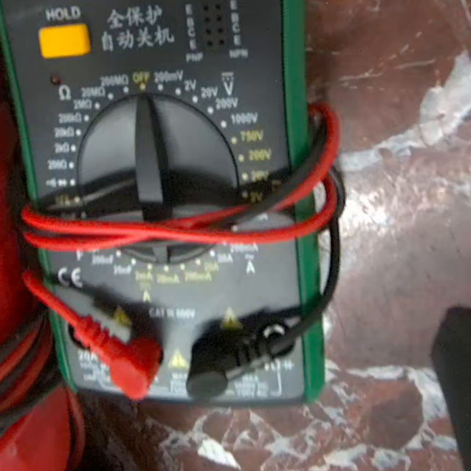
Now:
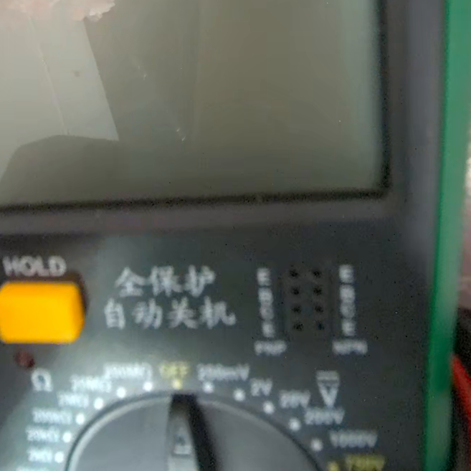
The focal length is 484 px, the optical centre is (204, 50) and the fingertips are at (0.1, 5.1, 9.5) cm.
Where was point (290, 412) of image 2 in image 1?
[207, 101]
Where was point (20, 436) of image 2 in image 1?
[50, 135]
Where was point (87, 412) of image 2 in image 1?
[90, 113]
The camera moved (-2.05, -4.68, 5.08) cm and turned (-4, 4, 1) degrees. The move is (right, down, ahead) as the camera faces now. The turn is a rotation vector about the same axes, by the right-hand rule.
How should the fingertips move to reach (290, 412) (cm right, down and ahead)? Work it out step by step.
Same point in image 1: (207, 101)
Lens distortion: small
Without the rotation = (207, 101) rotated by (4, -4, -1) degrees = (174, 67)
Disparity in y = 67 - 412 = -345 px
Pixels from centre = 67 - 50 = 17 px
Depth = (focal length * move down - pixels from centre * move ahead) / disparity = (484 * (-4.68) - 17 * 5.08) / (-345) = (-2265.12 - 86.36) / (-345) = -2351.48 / (-345) = 6.8 cm
Right of the camera ≈ 1.2 cm
Down from the camera ≈ 4.8 cm
Offset = (right, down, depth) - fingertips = (1.2, 4.8, 6.8) - (0.1, 5.1, 9.5) = (1.1, -0.3, -2.7) cm
Is that point where the fingertips would close? maybe
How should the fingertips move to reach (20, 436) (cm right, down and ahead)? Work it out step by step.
Same point in image 1: (50, 135)
Lens distortion: small
Without the rotation = (50, 135) rotated by (4, -4, -1) degrees = (15, 105)
Disparity in y = 105 - 436 = -331 px
Pixels from centre = 105 - 50 = 55 px
Depth = (focal length * move down - pixels from centre * move ahead) / disparity = (484 * (-4.68) - 55 * 5.08) / (-331) = (-2265.12 - 279.4) / (-331) = -2544.52 / (-331) = 7.7 cm
Right of the camera ≈ -2.9 cm
Down from the camera ≈ 5.7 cm
Offset = (right, down, depth) - fingertips = (-2.9, 5.7, 7.7) - (0.1, 5.1, 9.5) = (-3.0, 0.6, -1.8) cm
Is that point where the fingertips would close? maybe
